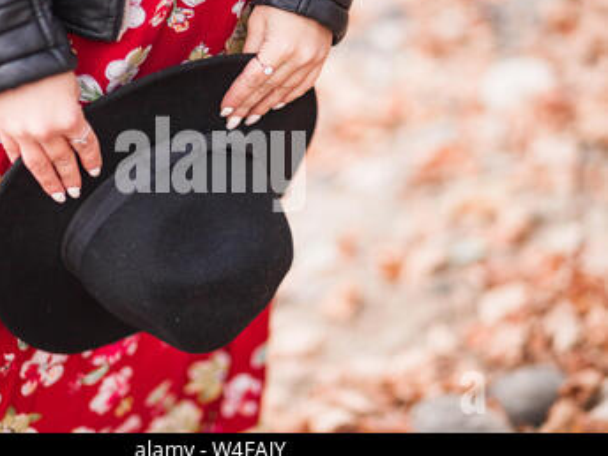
- Work out how far the hat crown is from the camera's viewpoint.
Options: 193.4 cm | 101.4 cm | 368.7 cm | 703.0 cm
- 101.4 cm
- Estimate the distance from the camera to the black hat.
Options: 25.1 cm | 205.1 cm | 50.6 cm | 101.9 cm
- 101.9 cm
- What distance separates the hat crown at pixel (182, 250) from the black hat at pixel (151, 220)?
Options: 3.7 cm | 7.7 cm
- 3.7 cm
- From this vantage point, how far off is the hat brim?
Options: 104.5 cm | 72.2 cm | 151.1 cm
- 104.5 cm
- How far away does the spot at (131, 52) sit from the point where this was shot?
Options: 176.7 cm | 103.3 cm
- 103.3 cm
